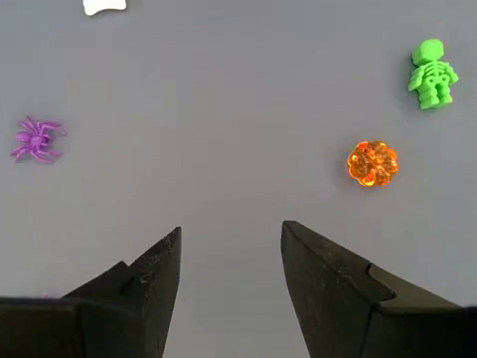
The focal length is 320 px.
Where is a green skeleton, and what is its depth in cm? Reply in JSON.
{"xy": [433, 78], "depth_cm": 16.2}
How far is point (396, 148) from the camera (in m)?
0.168
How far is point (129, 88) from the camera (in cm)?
18.3
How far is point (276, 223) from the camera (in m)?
0.167
